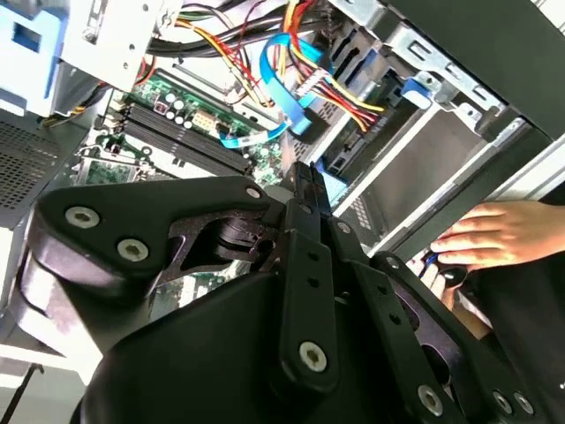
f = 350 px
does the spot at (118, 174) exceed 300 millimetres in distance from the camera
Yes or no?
Yes.
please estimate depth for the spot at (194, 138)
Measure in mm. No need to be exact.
363
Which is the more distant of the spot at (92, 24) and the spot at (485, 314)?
spot at (485, 314)
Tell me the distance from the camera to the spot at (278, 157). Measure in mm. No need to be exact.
390
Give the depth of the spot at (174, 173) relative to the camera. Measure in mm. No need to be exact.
399
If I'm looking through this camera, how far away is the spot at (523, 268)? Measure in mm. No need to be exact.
656
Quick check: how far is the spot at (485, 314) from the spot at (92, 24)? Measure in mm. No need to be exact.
823
